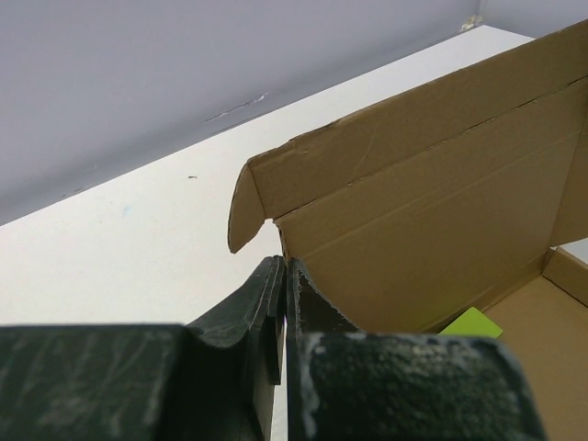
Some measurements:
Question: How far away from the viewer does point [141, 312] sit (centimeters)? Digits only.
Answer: 31.6

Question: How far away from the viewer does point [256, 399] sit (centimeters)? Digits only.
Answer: 6.5

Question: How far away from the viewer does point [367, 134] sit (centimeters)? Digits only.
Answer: 14.1

